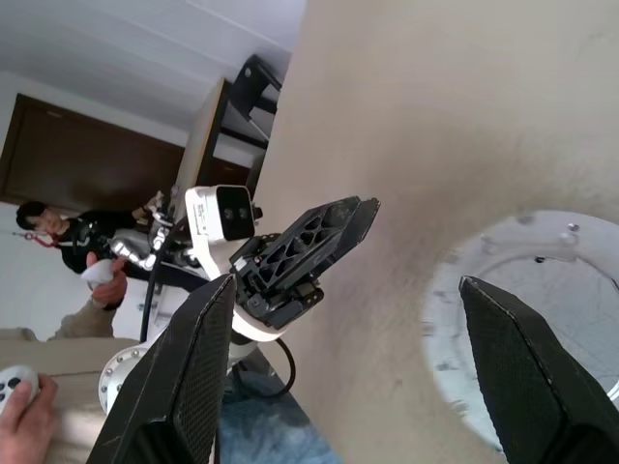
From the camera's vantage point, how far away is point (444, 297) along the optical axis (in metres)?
0.202

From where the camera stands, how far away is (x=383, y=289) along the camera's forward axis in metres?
0.278

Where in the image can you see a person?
[97,226]

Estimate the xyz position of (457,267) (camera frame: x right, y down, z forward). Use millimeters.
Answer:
(80, 20, 199)

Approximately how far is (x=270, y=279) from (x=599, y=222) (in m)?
0.152

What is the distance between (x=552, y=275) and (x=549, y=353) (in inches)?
3.75

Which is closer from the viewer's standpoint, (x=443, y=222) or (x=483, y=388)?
(x=483, y=388)

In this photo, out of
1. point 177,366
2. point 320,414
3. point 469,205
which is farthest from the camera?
point 320,414

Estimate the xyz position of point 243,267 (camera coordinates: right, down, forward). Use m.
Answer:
(-0.036, 0.023, 0.226)

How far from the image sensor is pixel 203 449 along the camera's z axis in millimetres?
70

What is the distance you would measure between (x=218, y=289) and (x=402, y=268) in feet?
0.624

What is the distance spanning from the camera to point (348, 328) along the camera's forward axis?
1.015 ft

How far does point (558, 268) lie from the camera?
14.9cm

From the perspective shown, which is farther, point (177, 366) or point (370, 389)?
point (370, 389)

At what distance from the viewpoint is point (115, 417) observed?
0.062 m

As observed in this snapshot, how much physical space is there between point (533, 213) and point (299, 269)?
11.7 centimetres

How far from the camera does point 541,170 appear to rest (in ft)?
0.600

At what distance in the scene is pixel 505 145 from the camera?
0.681ft
